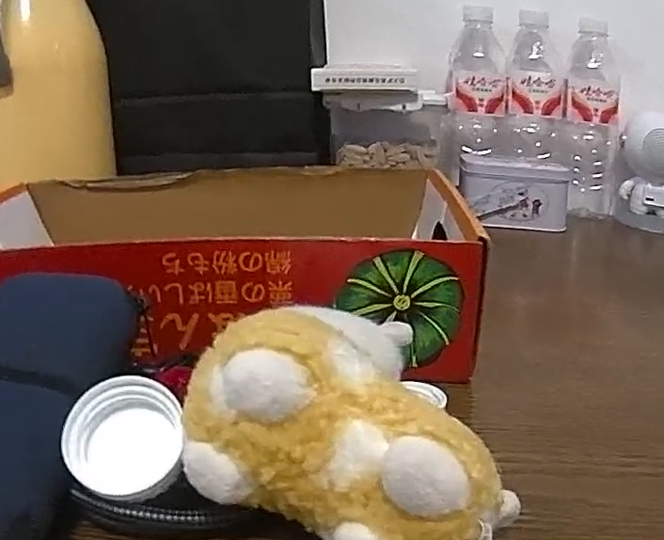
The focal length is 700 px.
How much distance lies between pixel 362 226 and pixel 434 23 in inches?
13.54

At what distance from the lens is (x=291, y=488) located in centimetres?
19.0

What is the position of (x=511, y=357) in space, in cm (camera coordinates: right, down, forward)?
(9.6, 4.4, 36.4)

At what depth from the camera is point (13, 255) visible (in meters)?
0.314

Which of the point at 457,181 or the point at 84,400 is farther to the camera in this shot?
the point at 457,181

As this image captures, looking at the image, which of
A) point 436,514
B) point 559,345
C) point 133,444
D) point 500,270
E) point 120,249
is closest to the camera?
point 436,514

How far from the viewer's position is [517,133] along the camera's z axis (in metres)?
0.724

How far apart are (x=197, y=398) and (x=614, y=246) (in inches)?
20.75

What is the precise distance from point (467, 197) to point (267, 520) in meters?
0.490

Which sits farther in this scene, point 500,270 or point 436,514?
point 500,270

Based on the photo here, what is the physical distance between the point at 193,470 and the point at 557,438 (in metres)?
0.164

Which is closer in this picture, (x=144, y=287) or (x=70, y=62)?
(x=144, y=287)

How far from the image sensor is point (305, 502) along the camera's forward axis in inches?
7.48

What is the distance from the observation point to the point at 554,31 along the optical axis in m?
0.737

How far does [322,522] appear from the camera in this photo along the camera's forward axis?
0.191 meters

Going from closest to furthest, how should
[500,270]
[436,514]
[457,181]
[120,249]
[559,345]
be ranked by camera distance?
[436,514] < [120,249] < [559,345] < [500,270] < [457,181]

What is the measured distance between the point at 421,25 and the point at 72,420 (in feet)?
2.166

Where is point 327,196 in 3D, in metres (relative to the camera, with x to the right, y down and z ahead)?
(-0.003, -0.056, 0.531)

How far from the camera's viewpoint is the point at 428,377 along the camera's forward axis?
1.080 feet

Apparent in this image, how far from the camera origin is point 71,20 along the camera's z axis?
58.1 cm

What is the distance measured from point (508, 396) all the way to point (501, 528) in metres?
0.104

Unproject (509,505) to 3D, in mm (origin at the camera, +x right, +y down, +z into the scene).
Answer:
(57, 72, 208)

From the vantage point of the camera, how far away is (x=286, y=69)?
2.196ft
